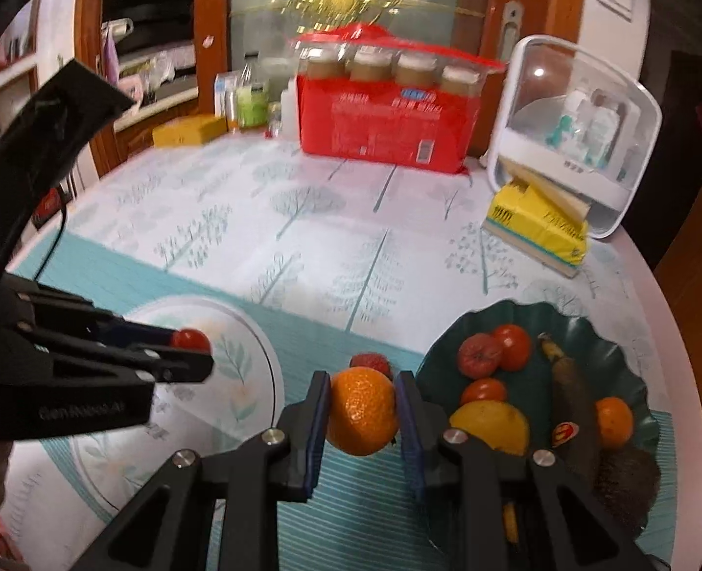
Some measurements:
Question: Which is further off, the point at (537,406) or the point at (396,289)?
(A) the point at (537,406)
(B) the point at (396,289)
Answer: (B)

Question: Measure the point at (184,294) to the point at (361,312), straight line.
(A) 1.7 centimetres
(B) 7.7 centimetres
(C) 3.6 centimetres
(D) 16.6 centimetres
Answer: (D)

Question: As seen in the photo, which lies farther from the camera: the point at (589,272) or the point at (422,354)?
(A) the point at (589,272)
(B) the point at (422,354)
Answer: (A)

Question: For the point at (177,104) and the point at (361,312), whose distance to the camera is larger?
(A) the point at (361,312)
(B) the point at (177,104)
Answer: (B)

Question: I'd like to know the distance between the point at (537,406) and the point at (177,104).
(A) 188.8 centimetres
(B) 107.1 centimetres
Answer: (A)

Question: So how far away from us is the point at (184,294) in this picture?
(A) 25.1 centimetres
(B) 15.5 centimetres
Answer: (A)

